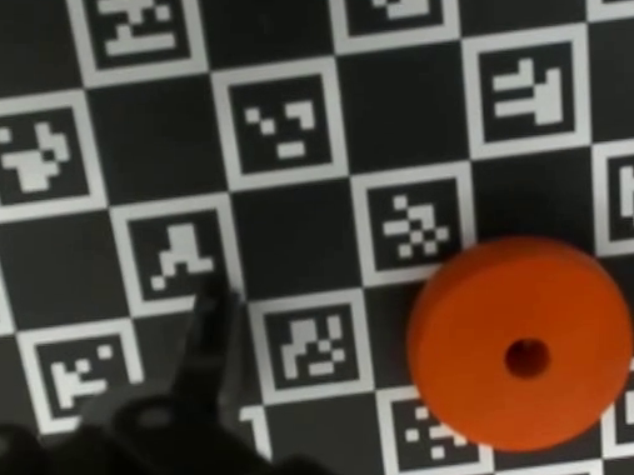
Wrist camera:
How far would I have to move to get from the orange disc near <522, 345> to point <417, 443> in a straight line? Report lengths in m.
0.027 m
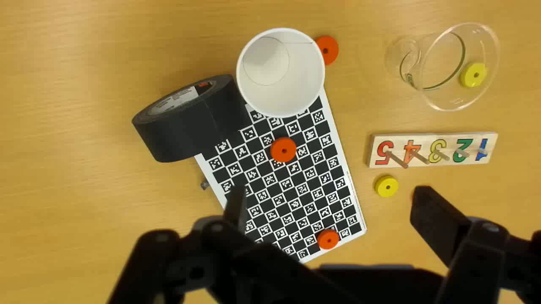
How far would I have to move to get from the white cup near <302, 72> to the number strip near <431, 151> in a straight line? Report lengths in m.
0.269 m
